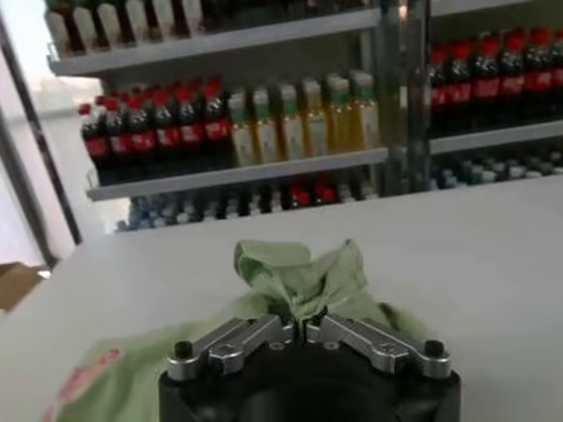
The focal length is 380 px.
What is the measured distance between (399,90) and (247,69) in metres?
0.593

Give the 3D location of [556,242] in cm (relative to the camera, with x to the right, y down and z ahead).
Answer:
(29.9, 3.4, 41.4)

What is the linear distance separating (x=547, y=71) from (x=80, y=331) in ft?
4.063

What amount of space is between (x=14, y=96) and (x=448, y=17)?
1827 millimetres

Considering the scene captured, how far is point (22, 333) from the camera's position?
1.273 ft

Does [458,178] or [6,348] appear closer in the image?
[6,348]

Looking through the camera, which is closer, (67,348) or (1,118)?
(67,348)

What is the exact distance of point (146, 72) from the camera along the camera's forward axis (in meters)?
1.326

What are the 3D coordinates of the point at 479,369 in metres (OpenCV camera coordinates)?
(0.146, 0.117, 0.278)

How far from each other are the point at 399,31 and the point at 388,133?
0.261 m

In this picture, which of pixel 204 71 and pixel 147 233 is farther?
pixel 204 71

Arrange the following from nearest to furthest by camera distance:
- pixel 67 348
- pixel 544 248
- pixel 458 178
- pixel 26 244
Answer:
pixel 67 348, pixel 544 248, pixel 458 178, pixel 26 244

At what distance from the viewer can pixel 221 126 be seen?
106.6 centimetres

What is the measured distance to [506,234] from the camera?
44.1cm

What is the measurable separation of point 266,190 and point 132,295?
3.031ft

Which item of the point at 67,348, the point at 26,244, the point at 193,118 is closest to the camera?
the point at 67,348

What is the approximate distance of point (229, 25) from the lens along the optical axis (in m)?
1.008

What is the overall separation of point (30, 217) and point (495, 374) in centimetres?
212.5

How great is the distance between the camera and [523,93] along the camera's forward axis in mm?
1059

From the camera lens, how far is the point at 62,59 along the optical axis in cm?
100.6

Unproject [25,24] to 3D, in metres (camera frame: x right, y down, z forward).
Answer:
(-1.042, -0.758, 1.515)

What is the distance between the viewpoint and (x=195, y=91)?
1162mm

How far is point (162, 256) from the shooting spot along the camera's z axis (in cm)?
50.3
